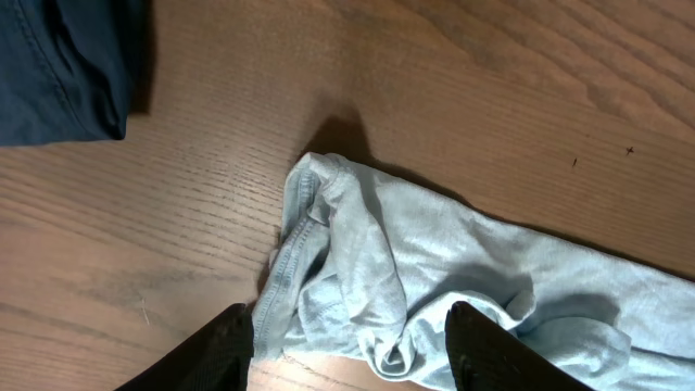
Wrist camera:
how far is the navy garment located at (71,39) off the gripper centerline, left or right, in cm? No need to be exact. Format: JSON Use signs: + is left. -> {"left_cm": 13}
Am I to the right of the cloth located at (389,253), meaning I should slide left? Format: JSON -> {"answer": false}
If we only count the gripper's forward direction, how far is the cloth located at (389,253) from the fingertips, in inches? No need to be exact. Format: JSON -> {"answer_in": 5}
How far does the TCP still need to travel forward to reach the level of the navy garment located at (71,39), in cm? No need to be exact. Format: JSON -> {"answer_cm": 11}
